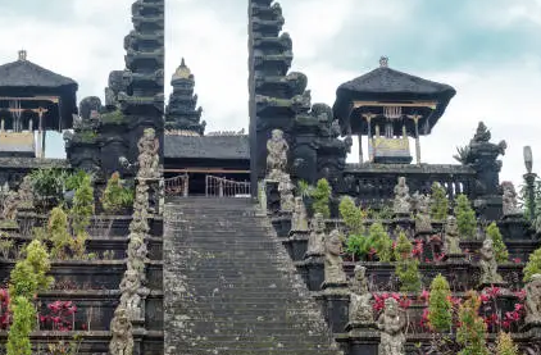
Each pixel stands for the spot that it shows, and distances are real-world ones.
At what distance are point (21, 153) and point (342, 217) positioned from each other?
16.9 meters

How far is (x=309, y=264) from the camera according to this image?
19.4 meters

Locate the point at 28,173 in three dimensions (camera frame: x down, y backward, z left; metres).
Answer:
(-0.12, -29.91, 7.63)

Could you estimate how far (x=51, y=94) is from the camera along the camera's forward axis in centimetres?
3756

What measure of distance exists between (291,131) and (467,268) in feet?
37.9

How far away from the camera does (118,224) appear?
25.2 m

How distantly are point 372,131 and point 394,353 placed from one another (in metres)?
25.1

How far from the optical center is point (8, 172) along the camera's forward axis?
3010cm

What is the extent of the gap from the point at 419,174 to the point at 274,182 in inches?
272

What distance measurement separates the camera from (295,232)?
21.3 meters

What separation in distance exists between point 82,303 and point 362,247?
6742 mm

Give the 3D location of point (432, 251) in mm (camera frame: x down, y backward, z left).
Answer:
(1678, -21829, -3660)

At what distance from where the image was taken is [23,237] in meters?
21.1

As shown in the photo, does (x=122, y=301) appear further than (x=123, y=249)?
No

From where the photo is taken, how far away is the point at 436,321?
17279mm

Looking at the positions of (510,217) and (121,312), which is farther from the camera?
(510,217)

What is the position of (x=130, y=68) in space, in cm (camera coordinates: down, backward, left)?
(-369, -3216, 475)

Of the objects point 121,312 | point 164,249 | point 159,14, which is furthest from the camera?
point 159,14

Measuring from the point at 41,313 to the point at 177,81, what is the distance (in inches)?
1290

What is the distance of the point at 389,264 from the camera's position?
811 inches

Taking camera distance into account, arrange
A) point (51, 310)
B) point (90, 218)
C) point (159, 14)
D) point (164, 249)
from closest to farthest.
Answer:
1. point (51, 310)
2. point (164, 249)
3. point (90, 218)
4. point (159, 14)

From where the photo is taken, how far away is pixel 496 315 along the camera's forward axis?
1821 cm

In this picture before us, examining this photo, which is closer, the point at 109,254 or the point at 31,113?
the point at 109,254
